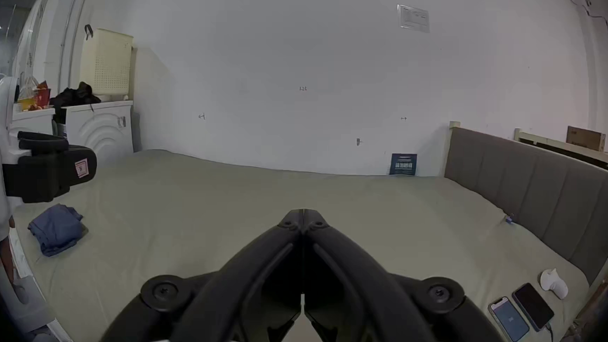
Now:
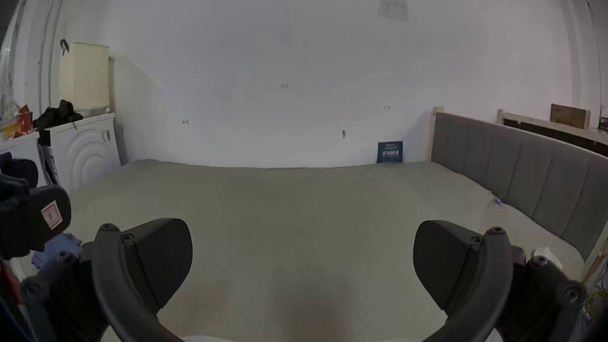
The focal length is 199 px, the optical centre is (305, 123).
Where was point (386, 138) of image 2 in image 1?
[400, 150]
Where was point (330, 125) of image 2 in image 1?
[345, 132]
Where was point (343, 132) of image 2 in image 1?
[358, 141]
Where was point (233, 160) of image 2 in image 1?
[245, 158]
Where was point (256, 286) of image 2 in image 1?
hidden
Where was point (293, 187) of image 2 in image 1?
[302, 190]
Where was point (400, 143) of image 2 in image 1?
[414, 156]
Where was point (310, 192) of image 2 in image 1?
[318, 196]
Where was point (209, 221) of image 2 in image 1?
[212, 213]
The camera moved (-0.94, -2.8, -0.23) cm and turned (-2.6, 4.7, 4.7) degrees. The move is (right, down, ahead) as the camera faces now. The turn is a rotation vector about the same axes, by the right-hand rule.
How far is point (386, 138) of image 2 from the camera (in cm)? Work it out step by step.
In image 1: (400, 150)
Lens distortion: too large to triangulate
Estimated depth ≈ 116.0 cm
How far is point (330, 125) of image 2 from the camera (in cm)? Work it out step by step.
In image 1: (345, 132)
Lens distortion: small
With the camera's turn undone = (345, 132) rotated by (2.6, -4.7, -4.7) degrees = (328, 120)
Disparity in y = 120 − 125 = -5 px, too small to triangulate
Estimated depth ≈ 113.3 cm
